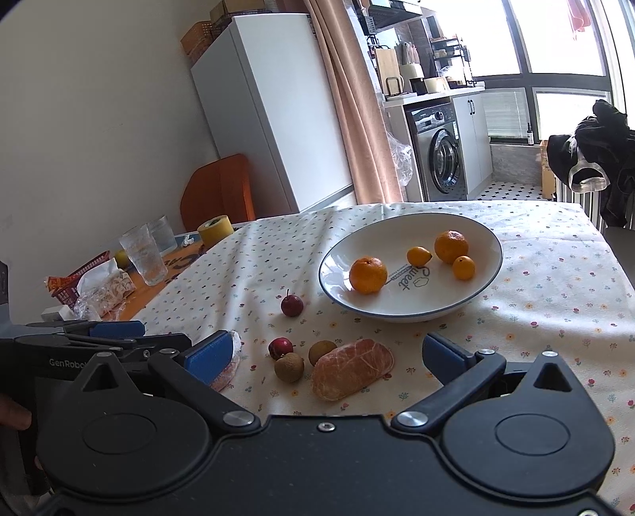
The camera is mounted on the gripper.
Estimate the depth separation of the spot at (259, 135) relative to the white plate at (486, 238). A rough figure will do. Answer in a sentence.

I'd say 0.8 metres.

Estimate the distance between the camera and the spot at (468, 187). A rough figure will do. Answer in a sentence.

I'd say 2.1 metres.

What depth does the camera see the spot at (515, 193) at? A rough figure will do. Tell me briefly.

Roughly 2.1 metres from the viewpoint.

Is the distance from the camera to the spot at (313, 14) smaller than the distance from the camera to the spot at (503, 135)? Reply YES or NO.

YES

is the spot at (475, 124) behind the spot at (351, 313) depth-wise
Reply YES or NO.

YES

distance the spot at (503, 135) and the white plate at (486, 238)
A rough figure will do. Answer in a sentence.

They're about 2.7 metres apart.

